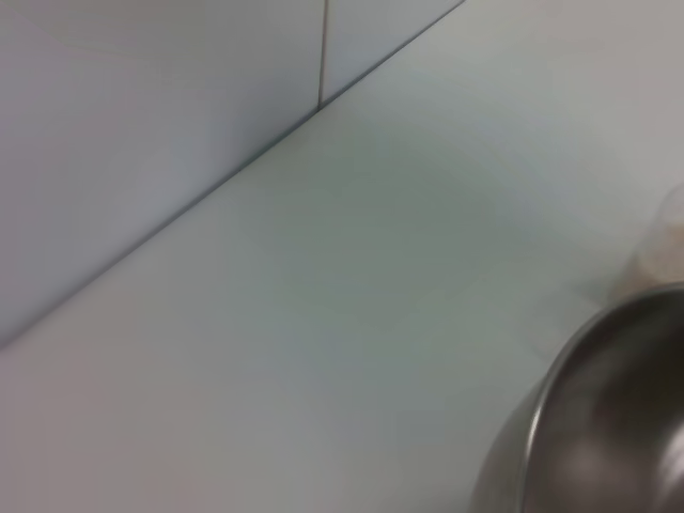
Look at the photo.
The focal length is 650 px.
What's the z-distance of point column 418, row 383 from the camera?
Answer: Approximately 35.2 cm
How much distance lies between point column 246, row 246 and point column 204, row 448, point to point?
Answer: Approximately 12.6 cm
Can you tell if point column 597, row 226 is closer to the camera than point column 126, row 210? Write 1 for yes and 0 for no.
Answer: 0
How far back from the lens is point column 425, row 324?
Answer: Approximately 37.4 cm
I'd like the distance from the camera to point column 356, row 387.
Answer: Approximately 34.8 cm
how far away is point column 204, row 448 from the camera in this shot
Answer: Approximately 32.5 cm
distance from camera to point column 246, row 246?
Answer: Approximately 39.8 cm
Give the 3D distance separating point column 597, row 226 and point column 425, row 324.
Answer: Approximately 14.2 cm
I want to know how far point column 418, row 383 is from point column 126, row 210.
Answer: Approximately 18.7 cm
